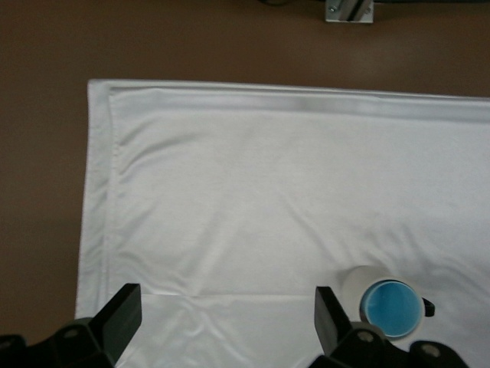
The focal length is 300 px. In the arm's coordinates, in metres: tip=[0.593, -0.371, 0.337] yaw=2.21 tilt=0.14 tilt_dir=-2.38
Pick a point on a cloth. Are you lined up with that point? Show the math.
Cloth: at (237, 197)
Going straight down, the gripper lands at: (245, 235)
Offset right in the picture ≈ -0.012 m
Offset up in the picture ≈ 0.065 m
Picture right, in the arm's axes = (cos(yaw), sin(yaw)) = (cos(2.21), sin(2.21)) = (-0.597, 0.803)
Picture up, in the arm's axes = (-sin(yaw), cos(yaw)) = (-0.803, -0.597)
Move = offset right × picture right + offset up × picture up = -0.012 × (-0.597, 0.803) + 0.065 × (-0.803, -0.597) = (-0.045, -0.048) m
Goal = tip + move = (0.593, -0.371) + (-0.045, -0.048) = (0.548, -0.419) m
Distance to move = √((-0.045)² + (-0.048)²) = 0.066 m
Lined up (within 0.02 m)? 0.066 ≥ 0.02, so no
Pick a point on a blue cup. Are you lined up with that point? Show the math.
Blue cup: at (392, 306)
Going straight down, the gripper lands at: (245, 235)
Offset right in the picture ≈ 0.216 m
Offset up in the picture ≈ -0.102 m
Picture right, in the arm's axes = (cos(yaw), sin(yaw)) = (cos(2.21), sin(2.21)) = (-0.597, 0.803)
Picture up, in the arm's axes = (-sin(yaw), cos(yaw)) = (-0.803, -0.597)
Move = offset right × picture right + offset up × picture up = 0.216 × (-0.597, 0.803) + (-0.102) × (-0.803, -0.597) = (-0.047, 0.234) m
Goal = tip + move = (0.593, -0.371) + (-0.047, 0.234) = (0.546, -0.137) m
Distance to move = √((-0.047)² + 0.234²) = 0.239 m
Lined up (within 0.02 m)? 0.239 ≥ 0.02, so no
